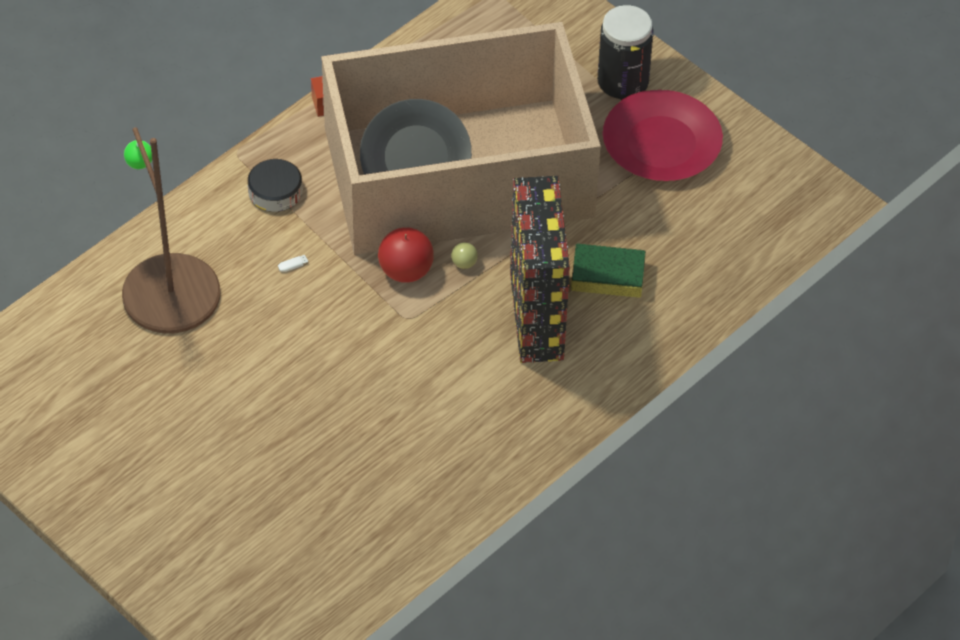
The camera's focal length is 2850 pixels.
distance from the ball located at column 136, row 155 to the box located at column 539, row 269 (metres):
0.6
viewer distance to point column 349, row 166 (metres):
4.3
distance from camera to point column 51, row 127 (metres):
5.6
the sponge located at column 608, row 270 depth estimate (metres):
4.3
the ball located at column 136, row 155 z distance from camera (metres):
4.2
